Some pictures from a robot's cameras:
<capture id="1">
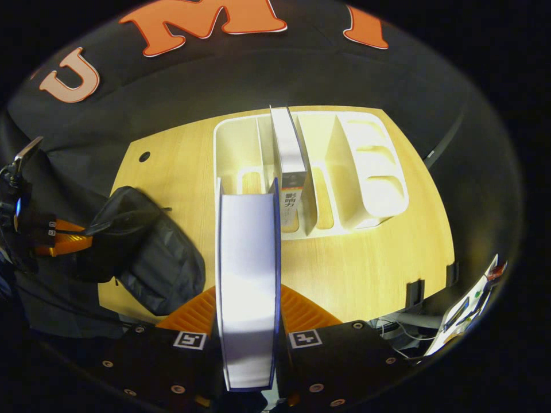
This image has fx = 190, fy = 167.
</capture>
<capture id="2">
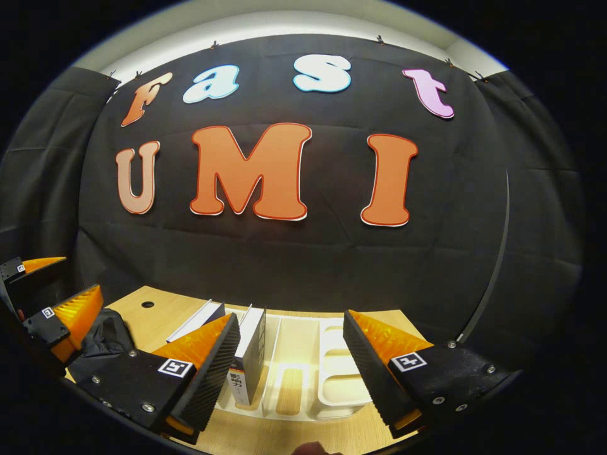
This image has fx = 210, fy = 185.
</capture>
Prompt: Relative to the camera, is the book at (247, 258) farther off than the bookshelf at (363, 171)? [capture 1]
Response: No.

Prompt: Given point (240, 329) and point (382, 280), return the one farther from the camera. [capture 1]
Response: Point (382, 280).

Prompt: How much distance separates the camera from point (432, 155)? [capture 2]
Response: Around 47.0 centimetres.

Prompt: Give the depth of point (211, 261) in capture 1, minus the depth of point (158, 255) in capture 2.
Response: -24.2 centimetres.

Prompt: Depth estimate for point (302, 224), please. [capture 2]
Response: Around 55.9 centimetres.

